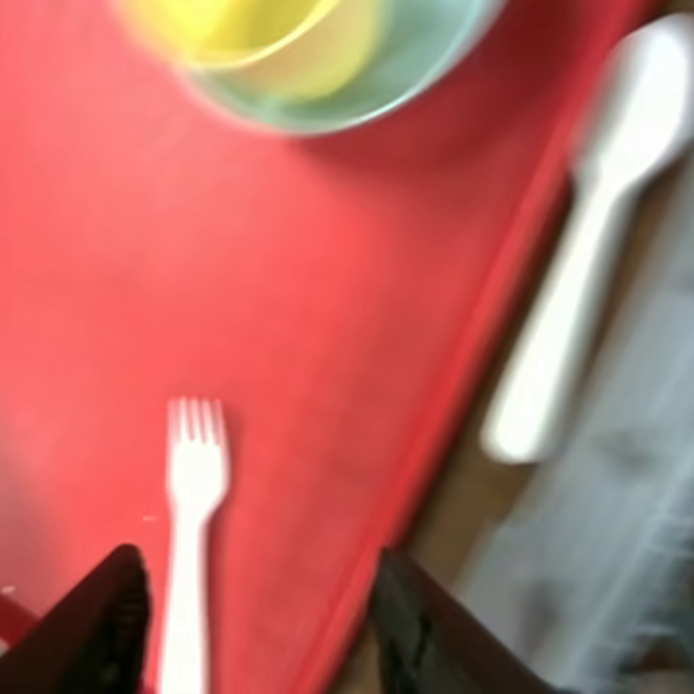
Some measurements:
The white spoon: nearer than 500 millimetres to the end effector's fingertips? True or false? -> true
